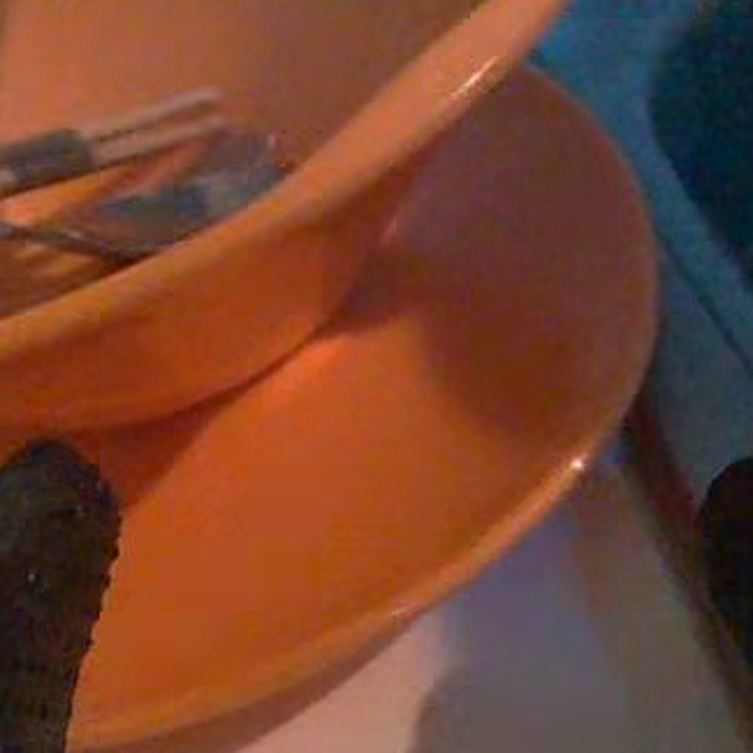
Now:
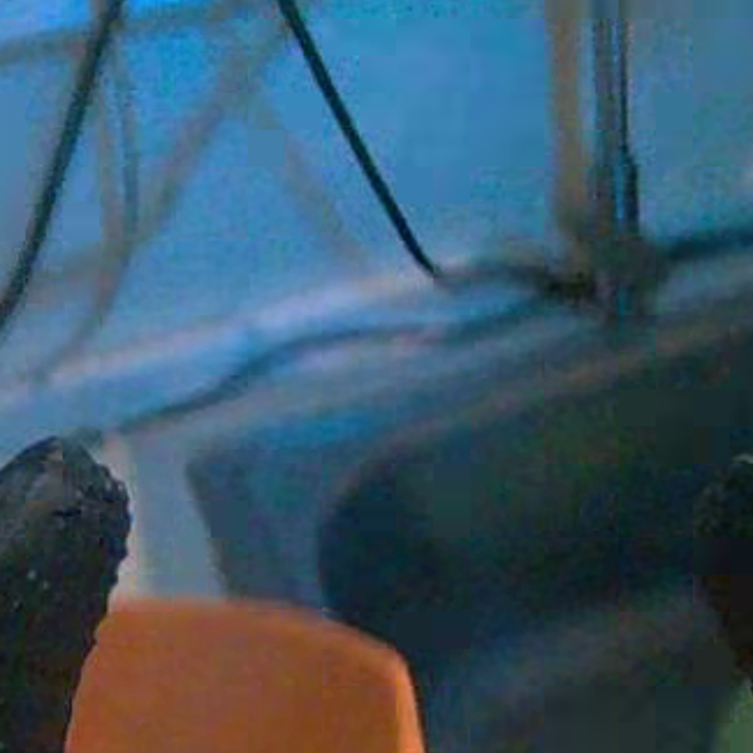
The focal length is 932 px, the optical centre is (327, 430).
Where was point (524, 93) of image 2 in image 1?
out of view
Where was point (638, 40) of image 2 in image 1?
out of view
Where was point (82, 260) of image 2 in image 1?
out of view
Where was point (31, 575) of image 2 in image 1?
on the gripper
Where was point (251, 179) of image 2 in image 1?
out of view
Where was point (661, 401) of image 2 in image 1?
out of view
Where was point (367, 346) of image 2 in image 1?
out of view
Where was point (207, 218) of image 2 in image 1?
out of view
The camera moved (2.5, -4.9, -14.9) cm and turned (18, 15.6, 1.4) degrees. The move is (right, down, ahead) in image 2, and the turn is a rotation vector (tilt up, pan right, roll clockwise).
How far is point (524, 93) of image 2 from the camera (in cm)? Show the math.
Match in image 1: out of view, so can't triangulate
Estimated depth ~ 49.4 cm
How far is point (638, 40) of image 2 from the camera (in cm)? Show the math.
Match in image 1: out of view, so can't triangulate
Estimated depth ~ 50.0 cm
